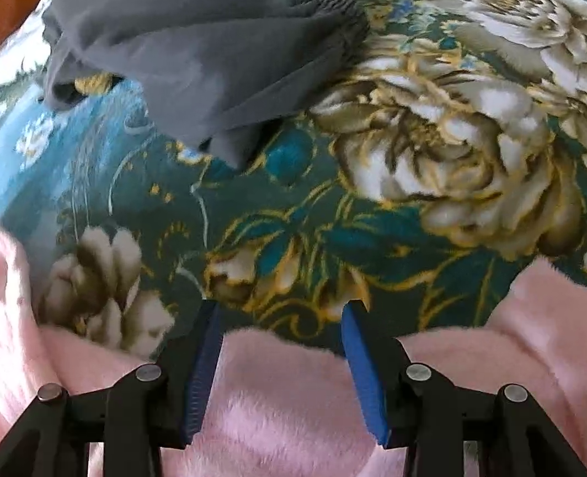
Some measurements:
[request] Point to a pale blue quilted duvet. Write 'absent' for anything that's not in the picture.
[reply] absent
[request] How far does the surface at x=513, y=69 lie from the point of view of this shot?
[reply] Roughly 215 mm from the viewpoint.
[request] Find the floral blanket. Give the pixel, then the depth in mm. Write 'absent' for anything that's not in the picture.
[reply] x=447, y=152, 199 mm
